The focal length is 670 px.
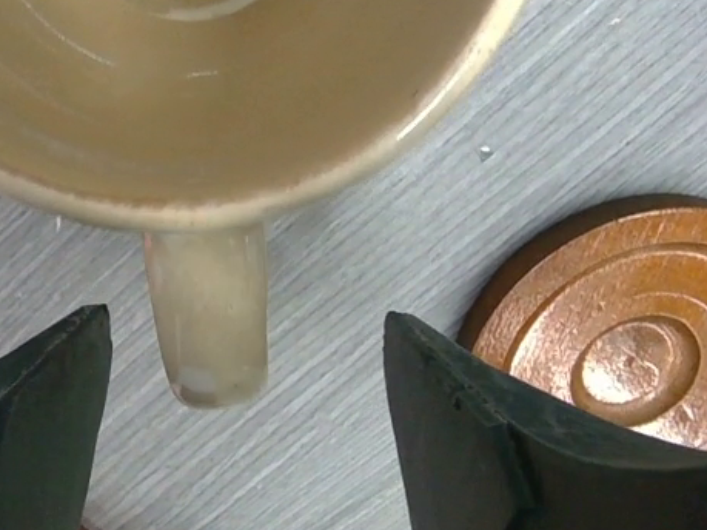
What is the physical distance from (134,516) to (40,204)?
17.6cm

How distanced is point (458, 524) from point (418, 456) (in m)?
0.022

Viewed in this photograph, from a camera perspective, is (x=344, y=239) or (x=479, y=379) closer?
(x=479, y=379)

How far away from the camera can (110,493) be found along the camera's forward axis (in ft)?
0.696

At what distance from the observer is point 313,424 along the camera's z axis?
8.48 inches

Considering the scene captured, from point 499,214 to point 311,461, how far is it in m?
0.099

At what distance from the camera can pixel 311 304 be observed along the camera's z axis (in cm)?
19.7

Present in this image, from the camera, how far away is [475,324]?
0.202 m

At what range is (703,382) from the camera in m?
0.225

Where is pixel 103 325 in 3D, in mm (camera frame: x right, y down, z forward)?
(-54, 13, 138)

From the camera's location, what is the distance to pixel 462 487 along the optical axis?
3.81 inches

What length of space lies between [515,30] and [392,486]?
0.150 metres

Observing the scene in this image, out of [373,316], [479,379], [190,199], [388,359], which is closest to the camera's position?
[190,199]

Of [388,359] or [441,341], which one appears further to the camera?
[388,359]

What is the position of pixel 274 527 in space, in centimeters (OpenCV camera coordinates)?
(-2.8, 9.1, 23.1)

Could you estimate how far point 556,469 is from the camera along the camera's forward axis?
69 mm

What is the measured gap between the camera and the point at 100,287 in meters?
0.181

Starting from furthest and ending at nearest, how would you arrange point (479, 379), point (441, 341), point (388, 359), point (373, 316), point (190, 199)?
point (373, 316)
point (388, 359)
point (441, 341)
point (479, 379)
point (190, 199)

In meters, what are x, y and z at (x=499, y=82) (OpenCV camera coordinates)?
(0.037, -0.048, 0.179)

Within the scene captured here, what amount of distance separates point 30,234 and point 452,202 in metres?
0.117

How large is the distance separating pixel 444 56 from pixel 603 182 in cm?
13.6

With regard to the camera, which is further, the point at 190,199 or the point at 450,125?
the point at 450,125

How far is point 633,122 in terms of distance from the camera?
7.54 inches
